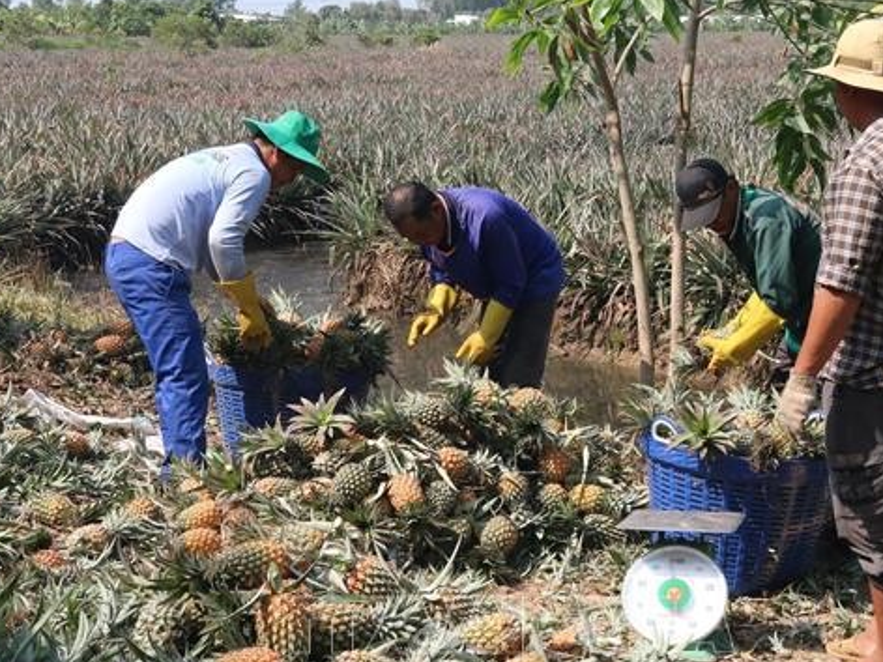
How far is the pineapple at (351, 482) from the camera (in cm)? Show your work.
Endpoints: (350, 462), (350, 506)
True size ~ 15.0 cm
Size in the image = 506 - 462 = 44 px
Focal length ~ 1520 px
Depth = focal length * true size / size in the image = 1520 * 15.0 / 44 = 518.2 cm
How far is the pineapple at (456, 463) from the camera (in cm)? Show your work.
Endpoints: (456, 447), (456, 484)
True size ~ 13.2 cm
Size in the image = 484 - 447 = 37 px
Depth = focal length * true size / size in the image = 1520 * 13.2 / 37 = 542.3 cm
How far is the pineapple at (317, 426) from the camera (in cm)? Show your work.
Endpoints: (288, 427), (341, 400)
True size ~ 21.6 cm
Size in the image = sqrt((341 - 288)**2 + (427 - 400)**2) = 59 px
Depth = focal length * true size / size in the image = 1520 * 21.6 / 59 = 556.5 cm
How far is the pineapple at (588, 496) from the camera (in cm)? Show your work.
Endpoints: (568, 497), (607, 497)
True size ~ 14.5 cm
Size in the image = 607 - 568 = 39 px
Depth = focal length * true size / size in the image = 1520 * 14.5 / 39 = 565.1 cm
